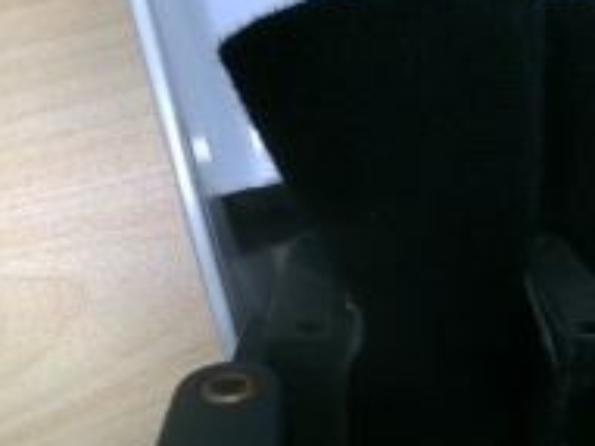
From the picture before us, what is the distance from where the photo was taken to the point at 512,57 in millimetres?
72

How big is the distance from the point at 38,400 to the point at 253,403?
135mm

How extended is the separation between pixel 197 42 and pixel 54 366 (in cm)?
9.2

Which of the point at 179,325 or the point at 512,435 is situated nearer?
the point at 512,435

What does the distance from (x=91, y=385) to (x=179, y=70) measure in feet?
0.316

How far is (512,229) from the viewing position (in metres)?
0.079

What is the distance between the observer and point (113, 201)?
186mm

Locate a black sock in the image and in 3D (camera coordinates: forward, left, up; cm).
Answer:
(431, 176), at (7.6, -1.5, 0.5)

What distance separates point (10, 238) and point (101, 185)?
2.7 centimetres

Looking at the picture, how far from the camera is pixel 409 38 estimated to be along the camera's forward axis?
71mm

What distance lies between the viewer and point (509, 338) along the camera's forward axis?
0.085m

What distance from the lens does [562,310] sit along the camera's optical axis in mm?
77

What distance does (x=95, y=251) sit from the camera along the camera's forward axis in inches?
7.30

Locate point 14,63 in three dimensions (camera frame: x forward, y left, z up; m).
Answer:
(0.188, 0.075, 0.042)

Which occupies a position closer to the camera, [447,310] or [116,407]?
[447,310]

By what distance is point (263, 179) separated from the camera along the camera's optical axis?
0.605ft

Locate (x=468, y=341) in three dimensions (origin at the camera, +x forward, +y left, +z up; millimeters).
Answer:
(85, -22, -15)

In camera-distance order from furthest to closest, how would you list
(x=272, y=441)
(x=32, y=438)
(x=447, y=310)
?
1. (x=32, y=438)
2. (x=447, y=310)
3. (x=272, y=441)
